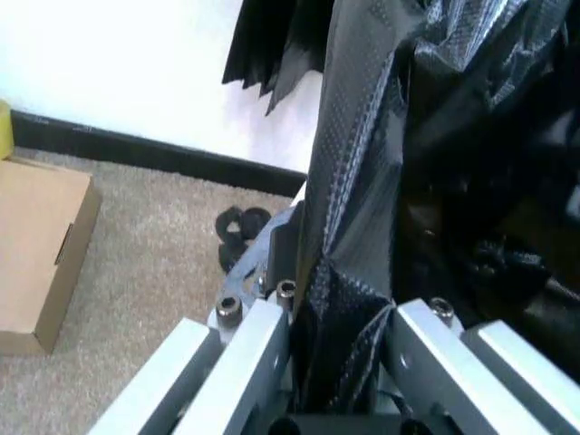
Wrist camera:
Q: Estimate the distance from the camera to the surface at x=111, y=381. Answer in cm. No need to be exact. Say it as you would aloud.
A: Thirty-seven centimetres
Q: Find the depth of the surface at x=198, y=150. Answer in cm. No need to be exact. Say it as you would aloud.
A: Fifty-three centimetres
Q: Is the surface at x=57, y=257 less than 90 centimetres away from where the picture was taken?
A: Yes
Q: What distance is there between the surface at x=221, y=50 and the surface at x=28, y=327 in cm? No need to be exact. Say it as you would aloud.
A: Thirty-five centimetres
Q: How far apart are the surface at x=21, y=252 and the surface at x=57, y=257 in real space, point to point in cm? No need to be exact. Say it as you would aloud.
A: Four centimetres
Q: Work out how far the surface at x=21, y=252 is from the camera's viewpoint. Answer in cm. No need to be exact. Say it as you would aloud.
A: Thirty-six centimetres
